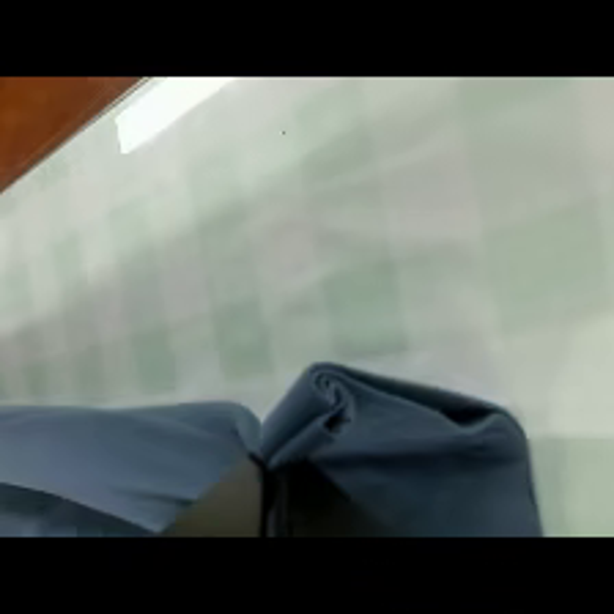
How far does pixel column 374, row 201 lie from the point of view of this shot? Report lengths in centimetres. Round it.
That's 27 centimetres.
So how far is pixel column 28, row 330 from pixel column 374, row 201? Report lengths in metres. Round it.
Roughly 0.34 metres in a straight line.
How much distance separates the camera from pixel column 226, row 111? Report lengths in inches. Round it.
Close to 13 inches.
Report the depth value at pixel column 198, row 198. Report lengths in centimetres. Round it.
Depth: 35 centimetres.
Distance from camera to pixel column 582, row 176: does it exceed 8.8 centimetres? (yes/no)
yes
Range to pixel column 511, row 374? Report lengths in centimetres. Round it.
I'd estimate 24 centimetres.
